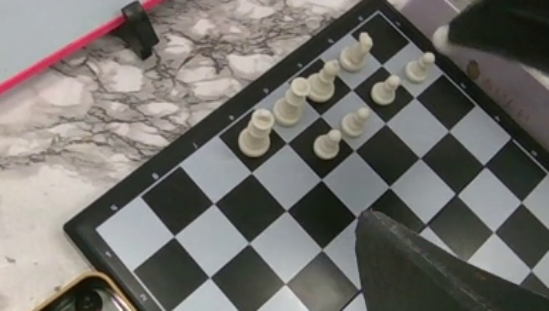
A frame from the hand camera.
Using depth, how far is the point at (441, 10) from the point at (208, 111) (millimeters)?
174 millimeters
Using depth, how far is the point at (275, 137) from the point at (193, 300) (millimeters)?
116 millimeters
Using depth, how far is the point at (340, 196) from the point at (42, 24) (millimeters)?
213 millimeters
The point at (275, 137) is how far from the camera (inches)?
15.7 inches
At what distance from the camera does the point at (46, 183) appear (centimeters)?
37.0 centimeters
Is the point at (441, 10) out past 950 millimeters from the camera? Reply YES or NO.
NO
